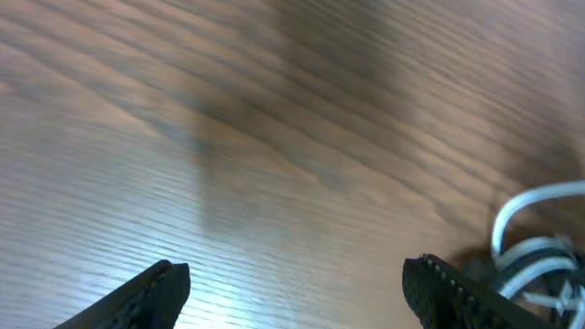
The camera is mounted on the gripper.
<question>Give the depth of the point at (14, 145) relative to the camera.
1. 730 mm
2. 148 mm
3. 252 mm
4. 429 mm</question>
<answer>2.</answer>
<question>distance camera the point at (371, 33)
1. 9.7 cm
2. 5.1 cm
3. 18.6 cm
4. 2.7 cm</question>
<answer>3.</answer>
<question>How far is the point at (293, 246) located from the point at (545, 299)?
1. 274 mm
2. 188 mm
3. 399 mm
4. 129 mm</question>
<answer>2.</answer>
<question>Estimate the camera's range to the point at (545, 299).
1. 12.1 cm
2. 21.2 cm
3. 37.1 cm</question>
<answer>2.</answer>
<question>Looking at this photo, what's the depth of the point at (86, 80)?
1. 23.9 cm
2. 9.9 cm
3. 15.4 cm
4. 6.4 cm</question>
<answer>3.</answer>
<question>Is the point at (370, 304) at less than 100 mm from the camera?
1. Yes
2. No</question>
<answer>2.</answer>
